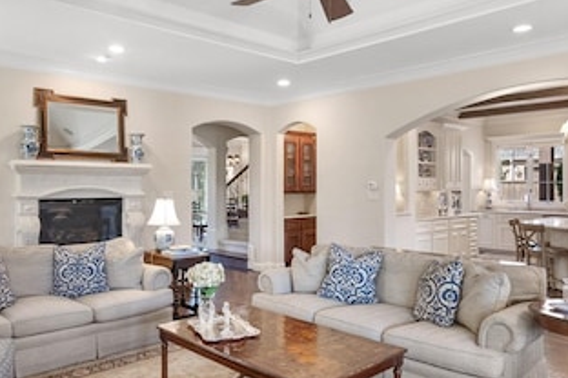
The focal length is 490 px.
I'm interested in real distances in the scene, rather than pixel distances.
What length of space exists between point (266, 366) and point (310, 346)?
40 centimetres

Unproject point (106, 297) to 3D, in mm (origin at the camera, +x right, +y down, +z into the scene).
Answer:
(-1513, 915, 4061)

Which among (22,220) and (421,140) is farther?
(421,140)

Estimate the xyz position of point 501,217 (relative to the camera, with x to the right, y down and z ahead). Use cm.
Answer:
(445, 57, 1031)

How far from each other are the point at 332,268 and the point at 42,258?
2.47 metres

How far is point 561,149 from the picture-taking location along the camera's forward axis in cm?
985

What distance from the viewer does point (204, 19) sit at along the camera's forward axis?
15.6ft

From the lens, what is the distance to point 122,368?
3.69 metres

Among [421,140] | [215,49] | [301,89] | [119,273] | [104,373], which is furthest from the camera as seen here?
[421,140]

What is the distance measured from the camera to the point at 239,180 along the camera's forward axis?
35.5 feet

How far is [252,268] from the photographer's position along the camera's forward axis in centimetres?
798

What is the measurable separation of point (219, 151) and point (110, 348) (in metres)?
6.50

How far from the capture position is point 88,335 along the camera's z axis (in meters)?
3.78

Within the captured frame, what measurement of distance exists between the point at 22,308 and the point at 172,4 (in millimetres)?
2912

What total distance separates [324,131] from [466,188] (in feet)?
14.8

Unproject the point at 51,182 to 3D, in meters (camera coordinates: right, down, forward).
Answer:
(-2.66, -0.08, 5.42)

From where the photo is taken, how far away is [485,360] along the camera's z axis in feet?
9.26

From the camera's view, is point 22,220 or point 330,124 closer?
point 22,220

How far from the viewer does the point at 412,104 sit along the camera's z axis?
236 inches

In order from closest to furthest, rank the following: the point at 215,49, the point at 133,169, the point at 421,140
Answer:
1. the point at 215,49
2. the point at 133,169
3. the point at 421,140

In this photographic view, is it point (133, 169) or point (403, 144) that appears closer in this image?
point (133, 169)

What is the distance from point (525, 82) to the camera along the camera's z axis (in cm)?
512

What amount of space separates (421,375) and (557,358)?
1.64 meters
